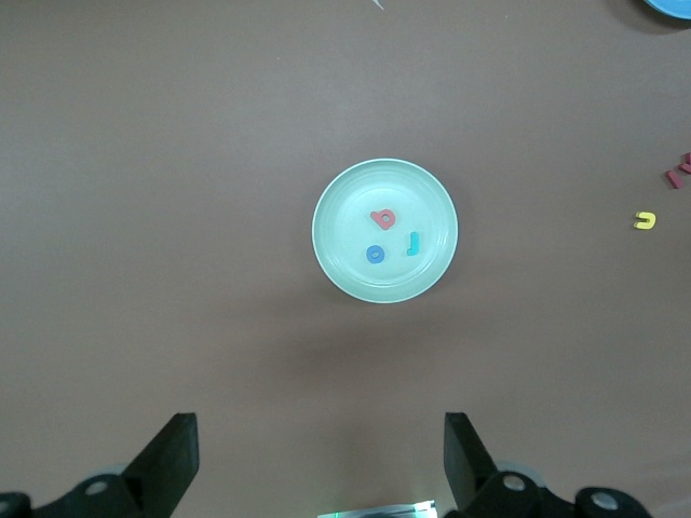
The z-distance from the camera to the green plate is fifty-nine centimetres.
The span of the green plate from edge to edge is twenty centimetres.
